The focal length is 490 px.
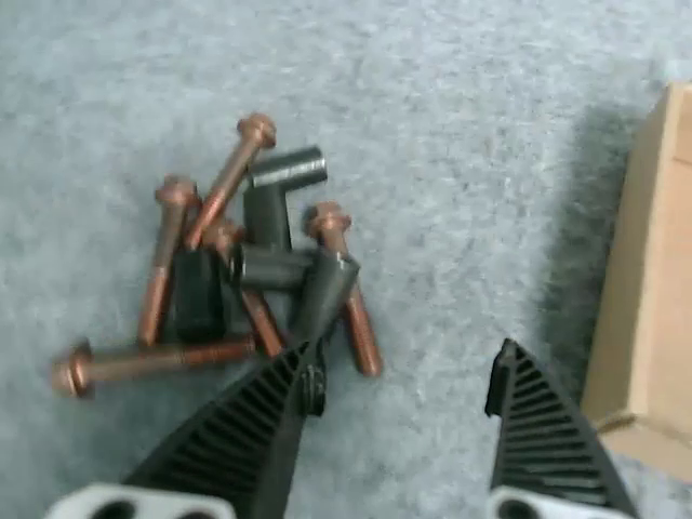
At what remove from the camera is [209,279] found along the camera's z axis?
199 mm

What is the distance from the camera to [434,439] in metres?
0.182

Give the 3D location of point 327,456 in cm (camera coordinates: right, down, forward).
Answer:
(-1.2, 7.2, 17.9)

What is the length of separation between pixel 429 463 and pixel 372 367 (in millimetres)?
40

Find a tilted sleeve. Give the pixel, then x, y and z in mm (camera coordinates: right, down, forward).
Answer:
(324, 292), at (-13, 12, 184)

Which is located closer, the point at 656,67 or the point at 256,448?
the point at 256,448

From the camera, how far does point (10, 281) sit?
0.209 metres

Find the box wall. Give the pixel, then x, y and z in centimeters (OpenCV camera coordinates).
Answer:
(649, 281), at (9.7, 0.7, 16.4)

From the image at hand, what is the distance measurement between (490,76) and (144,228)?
0.198 meters

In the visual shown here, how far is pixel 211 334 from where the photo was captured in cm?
19.3

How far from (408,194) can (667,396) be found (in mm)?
134

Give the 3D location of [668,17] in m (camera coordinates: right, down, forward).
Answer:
(0.191, -0.150, 0.299)

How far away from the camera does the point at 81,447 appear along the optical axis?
18.0 centimetres

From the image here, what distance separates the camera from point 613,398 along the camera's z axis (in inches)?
6.16

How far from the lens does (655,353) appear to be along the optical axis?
19.4 centimetres

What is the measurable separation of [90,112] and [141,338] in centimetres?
13.4

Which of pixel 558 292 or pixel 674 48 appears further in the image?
pixel 674 48

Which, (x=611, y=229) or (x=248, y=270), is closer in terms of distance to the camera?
(x=248, y=270)

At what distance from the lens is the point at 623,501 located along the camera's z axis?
7.5cm
